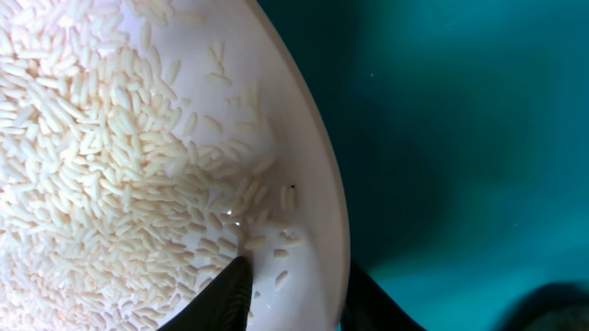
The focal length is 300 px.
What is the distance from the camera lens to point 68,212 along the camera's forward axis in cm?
8.4

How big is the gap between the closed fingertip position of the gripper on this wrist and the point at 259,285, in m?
0.01

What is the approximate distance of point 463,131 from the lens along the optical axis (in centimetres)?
7.5

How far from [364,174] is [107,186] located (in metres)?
0.07

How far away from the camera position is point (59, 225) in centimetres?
8.5

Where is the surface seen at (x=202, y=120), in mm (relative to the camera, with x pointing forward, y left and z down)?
(73, 23, -11)

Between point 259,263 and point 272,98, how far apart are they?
0.05m

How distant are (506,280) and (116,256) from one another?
120 millimetres

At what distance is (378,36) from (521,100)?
38 millimetres

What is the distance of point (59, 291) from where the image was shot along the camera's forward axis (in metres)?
0.10

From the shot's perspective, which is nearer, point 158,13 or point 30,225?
point 158,13

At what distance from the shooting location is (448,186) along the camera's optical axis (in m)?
0.08

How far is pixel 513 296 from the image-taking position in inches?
3.65

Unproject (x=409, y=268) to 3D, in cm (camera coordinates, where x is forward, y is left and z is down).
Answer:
(9.3, -3.6, 3.2)

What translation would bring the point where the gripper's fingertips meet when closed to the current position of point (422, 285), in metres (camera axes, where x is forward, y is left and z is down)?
(0.001, -0.042, 0.005)

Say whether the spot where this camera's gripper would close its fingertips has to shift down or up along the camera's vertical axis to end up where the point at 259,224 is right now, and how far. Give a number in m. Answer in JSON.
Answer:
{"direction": "up", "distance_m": 0.017}

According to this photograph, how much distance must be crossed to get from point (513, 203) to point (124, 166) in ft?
0.35

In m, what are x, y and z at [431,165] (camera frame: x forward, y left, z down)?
(0.079, -0.036, 0.000)

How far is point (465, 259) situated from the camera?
0.09 metres

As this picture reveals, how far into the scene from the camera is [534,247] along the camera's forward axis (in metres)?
0.09

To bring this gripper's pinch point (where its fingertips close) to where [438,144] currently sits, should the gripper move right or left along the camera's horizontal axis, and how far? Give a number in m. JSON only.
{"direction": "right", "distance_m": 0.038}

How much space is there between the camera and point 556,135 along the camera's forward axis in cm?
7.3

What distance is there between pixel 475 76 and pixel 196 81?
6.6 centimetres
